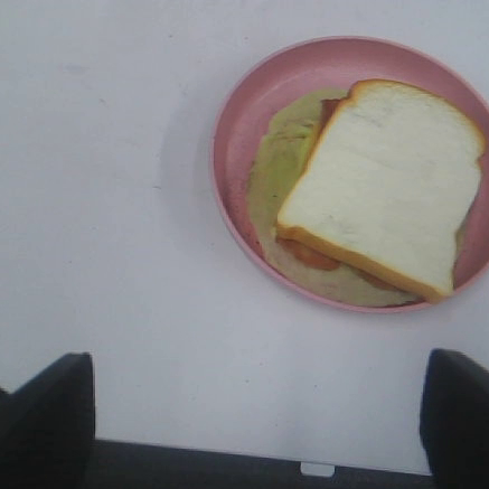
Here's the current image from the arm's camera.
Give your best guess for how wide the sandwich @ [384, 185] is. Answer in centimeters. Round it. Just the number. 14
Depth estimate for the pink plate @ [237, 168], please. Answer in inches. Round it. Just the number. 15
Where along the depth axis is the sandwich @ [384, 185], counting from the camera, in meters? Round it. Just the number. 0.34
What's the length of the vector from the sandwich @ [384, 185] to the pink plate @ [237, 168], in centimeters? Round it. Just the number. 10
